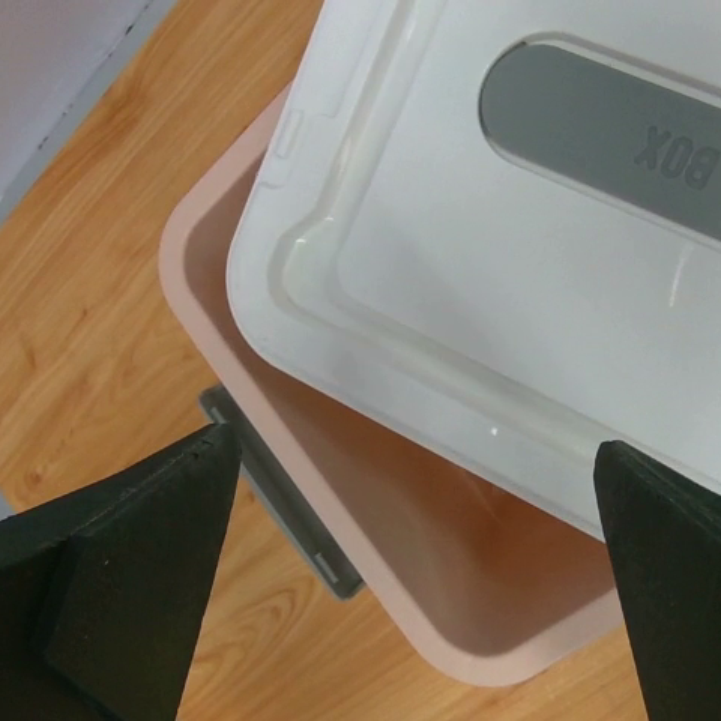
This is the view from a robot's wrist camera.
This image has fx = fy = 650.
**Question:** If you swept your gaze across the photo from one side edge to the other, which edge, left or right, should you start from to reach the white bin lid as late as possible?
**Answer:** left

**Question:** Pushing the pink bin at pixel (487,577) from its left side in the image, would it travel toward the middle or the edge of the photo?
**Answer:** the edge

**Question:** If the pink bin at pixel (487,577) slid sideways at a constant speed, which way, right or left, would get it out of the photo sooner?
**Answer:** right

